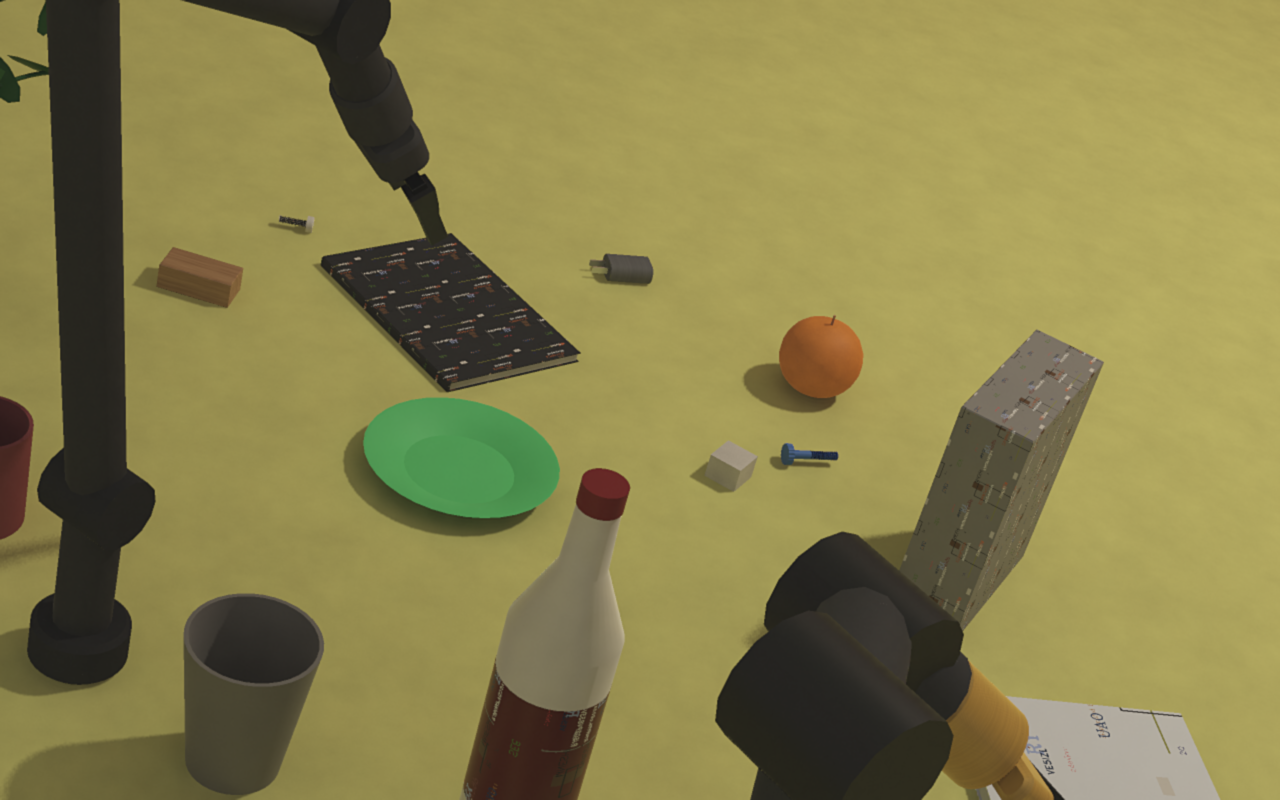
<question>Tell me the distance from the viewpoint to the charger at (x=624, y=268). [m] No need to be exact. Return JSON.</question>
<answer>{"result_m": 2.1}</answer>
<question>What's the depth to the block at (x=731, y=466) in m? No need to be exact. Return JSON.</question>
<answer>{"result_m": 1.9}</answer>
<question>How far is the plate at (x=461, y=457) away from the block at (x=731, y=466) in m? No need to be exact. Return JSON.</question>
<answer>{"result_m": 0.2}</answer>
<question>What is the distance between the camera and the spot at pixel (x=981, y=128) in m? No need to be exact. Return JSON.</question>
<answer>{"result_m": 2.6}</answer>
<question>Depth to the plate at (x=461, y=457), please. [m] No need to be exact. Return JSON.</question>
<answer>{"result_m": 1.8}</answer>
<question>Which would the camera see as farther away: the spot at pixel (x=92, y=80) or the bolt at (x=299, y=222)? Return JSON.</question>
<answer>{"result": "bolt at (x=299, y=222)"}</answer>
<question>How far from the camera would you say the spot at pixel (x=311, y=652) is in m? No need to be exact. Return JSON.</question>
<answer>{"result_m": 1.5}</answer>
